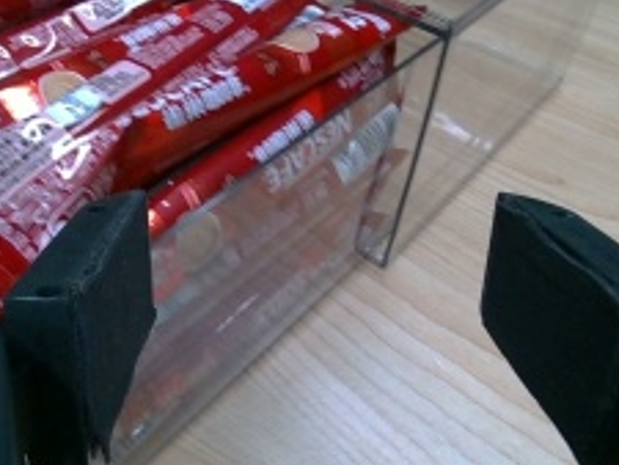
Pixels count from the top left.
What is the depth value of the red foil-wrapped snack bars at (70, 78) (cm)? Just the number. Write "skip" for anything that's not in the picture.
=> 15.6
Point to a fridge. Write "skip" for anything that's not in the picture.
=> skip
